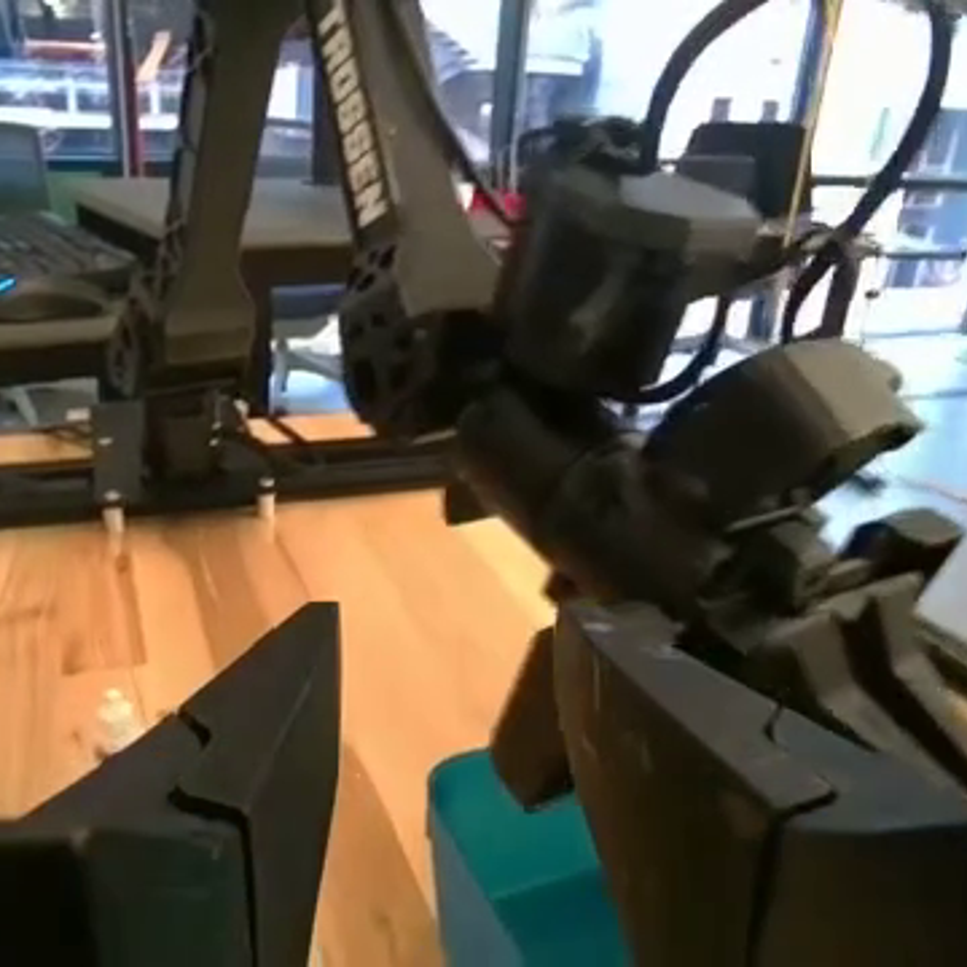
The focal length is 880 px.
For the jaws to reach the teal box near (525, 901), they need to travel 0.045 m right, 0.205 m down and 0.156 m forward.
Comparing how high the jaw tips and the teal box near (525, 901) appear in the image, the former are higher.
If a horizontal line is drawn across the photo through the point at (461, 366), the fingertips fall below it.
